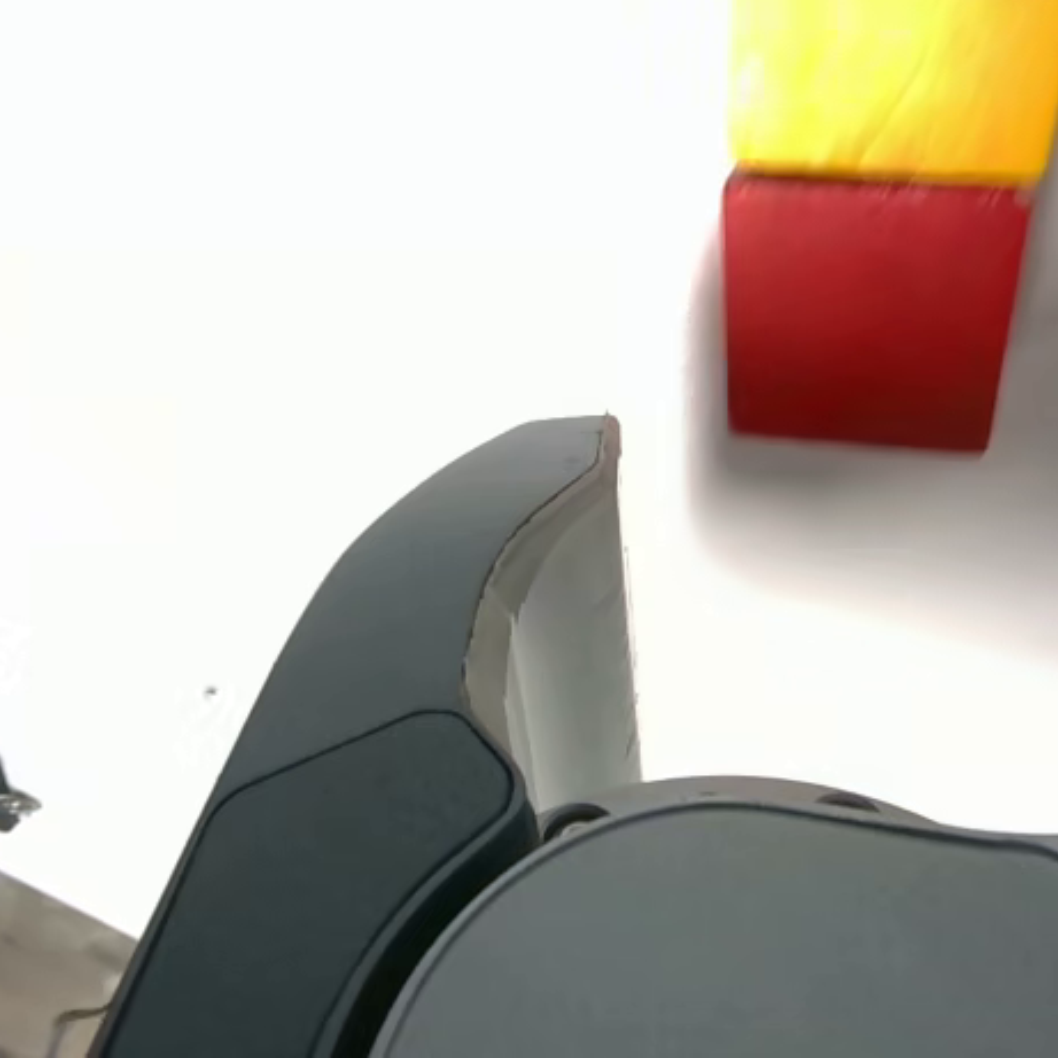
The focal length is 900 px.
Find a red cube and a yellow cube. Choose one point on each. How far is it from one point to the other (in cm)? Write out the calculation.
Red cube: pixel (870, 290), depth ≈ 12.3 cm
Yellow cube: pixel (875, 65), depth ≈ 10.9 cm
Offset in the image plane ≈ 2.4 cm
Depth offset = 12.3 − 10.9 = 1.4 cm
Total distance = √(offset in the image plane² + depth offset²) = √(2.4² + 1.4²) = 2.8 cm
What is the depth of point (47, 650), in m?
0.338
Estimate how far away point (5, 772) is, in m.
0.416
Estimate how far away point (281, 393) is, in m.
0.225
